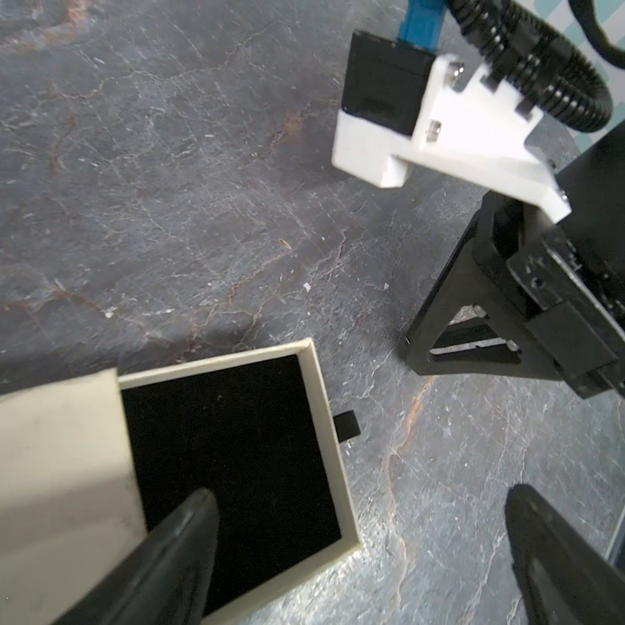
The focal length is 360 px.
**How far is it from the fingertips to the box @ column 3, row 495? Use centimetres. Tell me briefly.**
The separation between the fingertips and the box @ column 3, row 495 measures 8.8cm.

